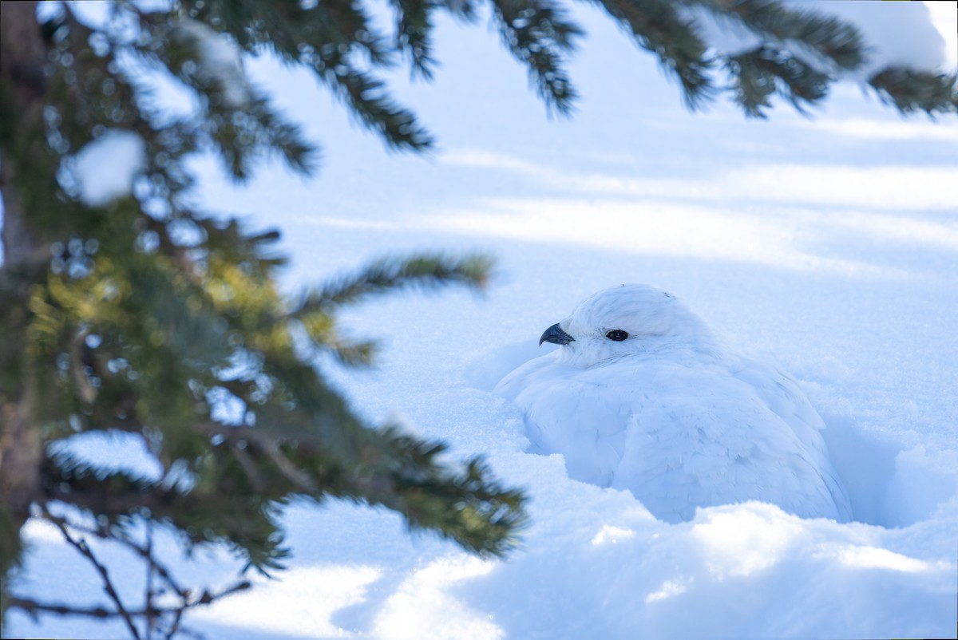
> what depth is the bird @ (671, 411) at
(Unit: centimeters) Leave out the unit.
69.7
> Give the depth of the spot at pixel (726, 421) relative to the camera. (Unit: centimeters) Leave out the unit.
69.2
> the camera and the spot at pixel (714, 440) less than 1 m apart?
Yes.
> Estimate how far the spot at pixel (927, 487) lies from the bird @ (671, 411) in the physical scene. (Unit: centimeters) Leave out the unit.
12.4
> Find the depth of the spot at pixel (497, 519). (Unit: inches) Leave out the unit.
16.4
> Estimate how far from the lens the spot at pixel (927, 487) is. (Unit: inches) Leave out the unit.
26.1
